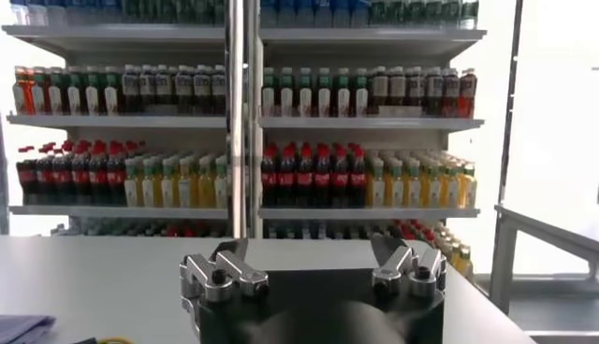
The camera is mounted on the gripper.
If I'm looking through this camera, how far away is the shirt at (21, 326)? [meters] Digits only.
0.384
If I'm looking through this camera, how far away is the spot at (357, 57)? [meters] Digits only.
1.465
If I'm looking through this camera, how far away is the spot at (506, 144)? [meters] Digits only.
1.098
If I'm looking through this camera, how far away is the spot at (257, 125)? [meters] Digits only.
1.210
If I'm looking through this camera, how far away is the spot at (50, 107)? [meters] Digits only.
1.253
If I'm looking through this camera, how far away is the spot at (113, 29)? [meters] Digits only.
1.214
